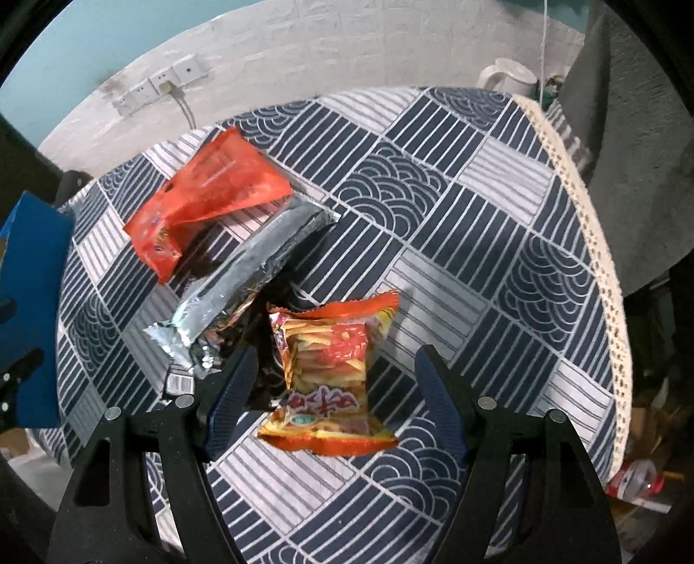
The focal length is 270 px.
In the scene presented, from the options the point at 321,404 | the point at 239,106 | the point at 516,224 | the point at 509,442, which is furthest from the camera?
the point at 239,106

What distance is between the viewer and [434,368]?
94mm

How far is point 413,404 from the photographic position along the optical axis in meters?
0.156

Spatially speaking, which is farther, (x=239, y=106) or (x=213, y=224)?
(x=239, y=106)

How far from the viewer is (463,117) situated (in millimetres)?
202

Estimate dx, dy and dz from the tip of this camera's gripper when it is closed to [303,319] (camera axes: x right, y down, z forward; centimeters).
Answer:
(-1.9, -1.5, 1.9)

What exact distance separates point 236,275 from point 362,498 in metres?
0.162

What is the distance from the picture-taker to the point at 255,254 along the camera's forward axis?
0.153 meters

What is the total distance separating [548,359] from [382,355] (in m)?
0.127

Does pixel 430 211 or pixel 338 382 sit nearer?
pixel 338 382

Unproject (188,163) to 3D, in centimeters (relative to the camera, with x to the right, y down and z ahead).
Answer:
(-14.3, -11.5, 21.4)

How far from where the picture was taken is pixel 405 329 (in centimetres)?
17.3

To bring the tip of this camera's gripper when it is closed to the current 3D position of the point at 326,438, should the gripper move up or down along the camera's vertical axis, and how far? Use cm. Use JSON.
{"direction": "down", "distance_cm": 4.5}

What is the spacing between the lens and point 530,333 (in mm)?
152

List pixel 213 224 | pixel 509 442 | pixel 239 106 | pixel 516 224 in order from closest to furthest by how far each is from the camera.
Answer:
pixel 509 442 < pixel 516 224 < pixel 213 224 < pixel 239 106

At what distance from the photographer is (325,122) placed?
0.702 ft

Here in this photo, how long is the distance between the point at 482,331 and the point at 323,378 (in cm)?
11.4

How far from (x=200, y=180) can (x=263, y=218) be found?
0.223 ft

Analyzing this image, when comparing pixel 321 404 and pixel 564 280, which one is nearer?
pixel 321 404

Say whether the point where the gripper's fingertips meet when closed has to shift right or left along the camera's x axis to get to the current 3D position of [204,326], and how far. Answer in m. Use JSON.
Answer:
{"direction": "left", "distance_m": 0.070}

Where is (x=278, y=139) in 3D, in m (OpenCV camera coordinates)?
(-0.052, -0.130, 0.216)

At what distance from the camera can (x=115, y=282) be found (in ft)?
0.682

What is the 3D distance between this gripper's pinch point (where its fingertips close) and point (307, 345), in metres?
0.017

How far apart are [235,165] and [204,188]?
32 millimetres

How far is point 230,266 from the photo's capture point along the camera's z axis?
0.145 metres

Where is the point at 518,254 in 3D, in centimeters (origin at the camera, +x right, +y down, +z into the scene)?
(13.9, -2.0, 16.9)

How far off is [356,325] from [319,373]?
31 mm
